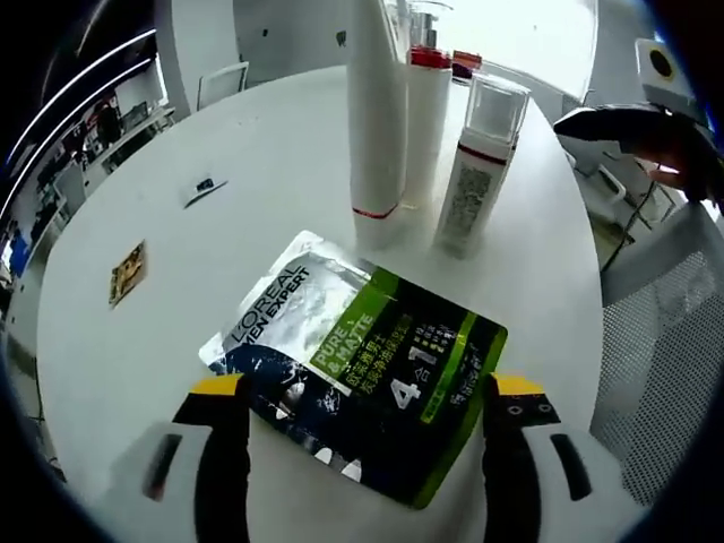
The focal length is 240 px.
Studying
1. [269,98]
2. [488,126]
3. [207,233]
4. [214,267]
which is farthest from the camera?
[269,98]

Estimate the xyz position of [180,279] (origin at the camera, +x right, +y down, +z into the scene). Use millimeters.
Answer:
(-157, 8, 155)

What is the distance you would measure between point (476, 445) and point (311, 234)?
179 mm

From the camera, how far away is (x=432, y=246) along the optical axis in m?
0.174

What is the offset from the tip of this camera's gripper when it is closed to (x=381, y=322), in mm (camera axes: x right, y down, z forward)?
(11, -21, 9)

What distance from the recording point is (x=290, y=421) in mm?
101

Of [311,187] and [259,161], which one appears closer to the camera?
[311,187]

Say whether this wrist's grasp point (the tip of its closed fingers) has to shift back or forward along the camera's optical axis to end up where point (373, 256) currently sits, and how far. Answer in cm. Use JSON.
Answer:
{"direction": "forward", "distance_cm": 4.4}

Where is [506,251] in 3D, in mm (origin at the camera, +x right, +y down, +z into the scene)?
(113, -15, 172)

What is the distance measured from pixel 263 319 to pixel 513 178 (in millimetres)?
306

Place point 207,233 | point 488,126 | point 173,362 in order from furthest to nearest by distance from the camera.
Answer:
point 207,233, point 173,362, point 488,126

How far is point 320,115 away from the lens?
35.5 cm

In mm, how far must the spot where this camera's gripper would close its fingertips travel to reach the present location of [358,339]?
13

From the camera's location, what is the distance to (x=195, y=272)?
16.0 cm

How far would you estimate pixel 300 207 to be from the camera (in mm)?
201

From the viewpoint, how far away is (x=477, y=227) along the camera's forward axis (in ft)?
0.461

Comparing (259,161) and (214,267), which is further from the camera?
(259,161)

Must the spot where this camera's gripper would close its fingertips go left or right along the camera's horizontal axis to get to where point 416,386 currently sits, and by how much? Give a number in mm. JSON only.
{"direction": "right", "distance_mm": 28}

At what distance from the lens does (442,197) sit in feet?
0.687

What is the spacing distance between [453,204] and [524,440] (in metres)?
0.125

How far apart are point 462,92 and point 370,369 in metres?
0.856

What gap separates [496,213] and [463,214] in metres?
0.096

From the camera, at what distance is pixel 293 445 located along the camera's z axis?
0.096m

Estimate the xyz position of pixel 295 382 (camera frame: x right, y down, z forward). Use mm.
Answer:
(-38, 60, 113)

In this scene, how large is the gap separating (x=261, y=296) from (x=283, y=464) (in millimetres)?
105

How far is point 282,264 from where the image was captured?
16.1 cm

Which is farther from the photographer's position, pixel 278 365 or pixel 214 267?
pixel 214 267
